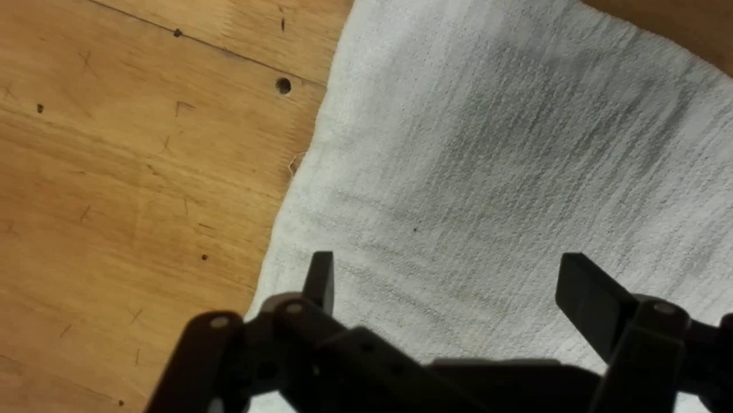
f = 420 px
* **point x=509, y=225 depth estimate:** 25.6 centimeters.
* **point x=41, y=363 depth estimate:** 35.7 centimeters.
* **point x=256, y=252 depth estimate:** 29.1 centimeters.
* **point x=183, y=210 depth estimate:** 28.9 centimeters.
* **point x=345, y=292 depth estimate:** 28.9 centimeters.
